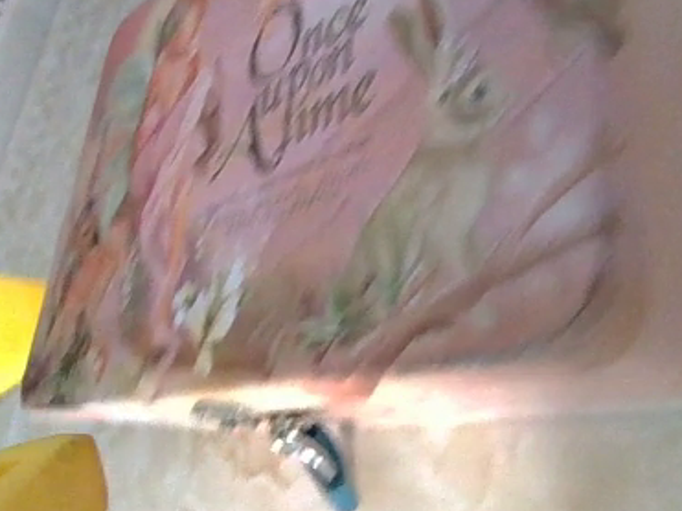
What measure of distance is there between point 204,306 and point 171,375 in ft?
0.07

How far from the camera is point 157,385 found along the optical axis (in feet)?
0.71

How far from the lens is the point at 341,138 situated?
0.18 meters

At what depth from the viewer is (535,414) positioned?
0.691ft

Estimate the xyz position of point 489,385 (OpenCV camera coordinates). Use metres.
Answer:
(0.030, 0.026, 0.145)

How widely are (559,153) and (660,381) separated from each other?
57 mm

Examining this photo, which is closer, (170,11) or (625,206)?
(625,206)

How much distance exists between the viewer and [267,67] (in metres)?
0.22

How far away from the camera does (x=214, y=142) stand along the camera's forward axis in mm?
235

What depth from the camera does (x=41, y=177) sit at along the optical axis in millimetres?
630

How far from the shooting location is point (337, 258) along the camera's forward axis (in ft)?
0.57

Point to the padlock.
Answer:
[324,460]

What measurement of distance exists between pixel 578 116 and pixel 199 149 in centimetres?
14.2

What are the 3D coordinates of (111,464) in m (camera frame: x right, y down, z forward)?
(-0.119, 0.108, 0.399)

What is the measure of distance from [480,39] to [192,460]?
0.836 ft

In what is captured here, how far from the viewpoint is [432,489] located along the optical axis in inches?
9.43

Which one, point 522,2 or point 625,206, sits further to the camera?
point 522,2

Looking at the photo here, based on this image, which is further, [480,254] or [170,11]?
[170,11]
